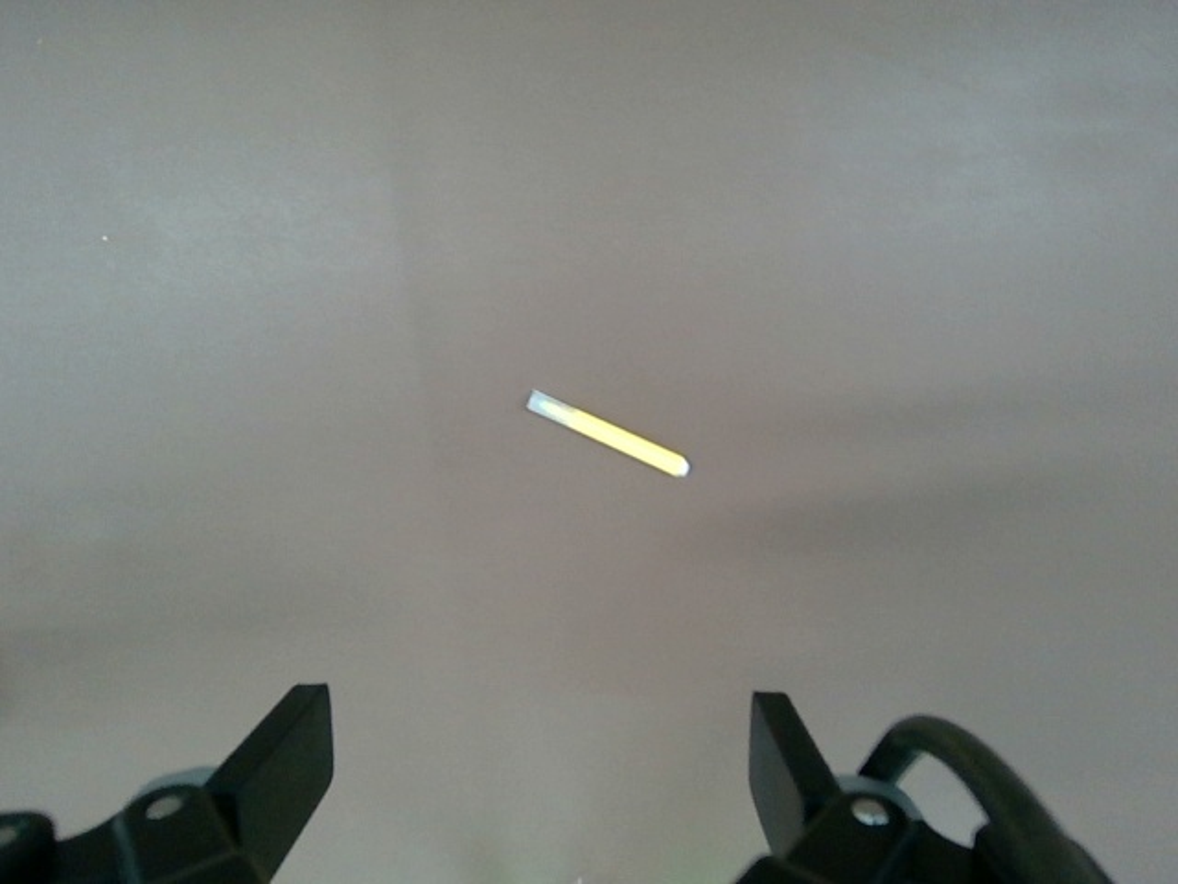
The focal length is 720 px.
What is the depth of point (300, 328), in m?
0.535
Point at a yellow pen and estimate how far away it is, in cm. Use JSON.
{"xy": [608, 435], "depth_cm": 55.0}
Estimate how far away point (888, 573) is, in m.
0.584
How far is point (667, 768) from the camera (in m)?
0.622
